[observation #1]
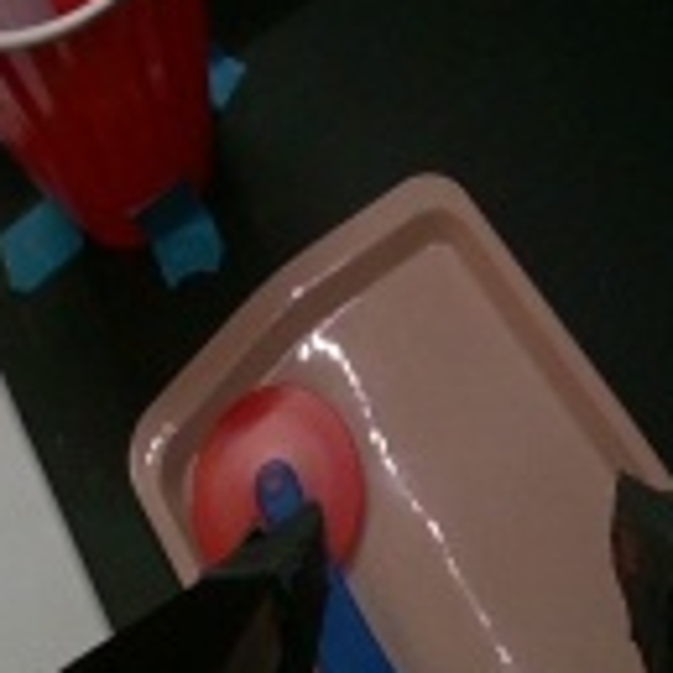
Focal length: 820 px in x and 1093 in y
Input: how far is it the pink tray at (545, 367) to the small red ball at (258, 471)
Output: 10.1cm.
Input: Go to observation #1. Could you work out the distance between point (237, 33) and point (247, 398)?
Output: 12.6cm.
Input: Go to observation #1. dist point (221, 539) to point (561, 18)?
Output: 21.5cm.
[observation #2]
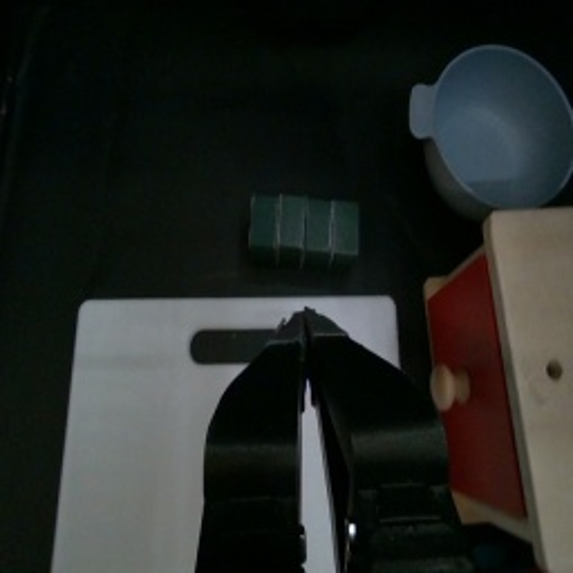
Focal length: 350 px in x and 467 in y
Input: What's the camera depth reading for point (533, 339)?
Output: 20.1cm.
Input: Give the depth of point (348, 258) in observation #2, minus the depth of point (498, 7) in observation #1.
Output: -5.2cm.
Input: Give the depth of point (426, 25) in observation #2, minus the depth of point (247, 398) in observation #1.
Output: 10.7cm.
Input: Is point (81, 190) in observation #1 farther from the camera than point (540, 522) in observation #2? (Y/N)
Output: Y.
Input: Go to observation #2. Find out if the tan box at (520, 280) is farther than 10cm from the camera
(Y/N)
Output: Y.
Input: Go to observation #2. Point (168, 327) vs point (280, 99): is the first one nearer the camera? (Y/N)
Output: Y.
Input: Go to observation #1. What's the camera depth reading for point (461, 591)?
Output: 25.8cm.
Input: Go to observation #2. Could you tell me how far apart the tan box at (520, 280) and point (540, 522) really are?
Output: 9.8cm.
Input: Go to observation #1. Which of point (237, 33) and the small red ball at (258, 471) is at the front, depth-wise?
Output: The small red ball at (258, 471).
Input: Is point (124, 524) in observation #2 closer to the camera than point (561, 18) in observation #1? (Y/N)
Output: Y.
